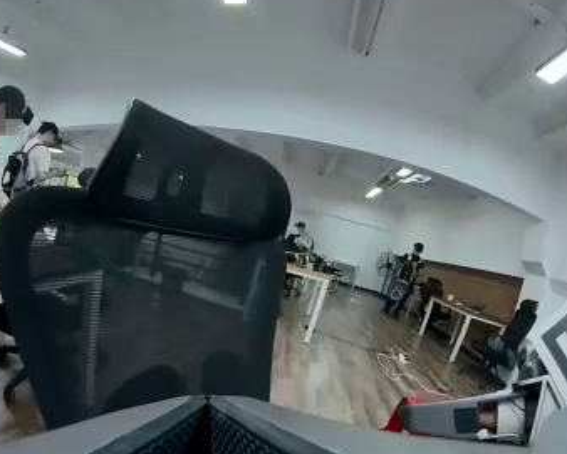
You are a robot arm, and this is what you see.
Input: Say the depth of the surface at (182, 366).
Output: Approximately 13.0 in.
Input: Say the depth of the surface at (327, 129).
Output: Approximately 118.8 in.
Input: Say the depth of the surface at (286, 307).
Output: Approximately 152.3 in.
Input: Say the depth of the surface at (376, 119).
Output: Approximately 118.2 in.
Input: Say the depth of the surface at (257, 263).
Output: Approximately 20.2 in.
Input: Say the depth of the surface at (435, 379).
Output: Approximately 98.3 in.
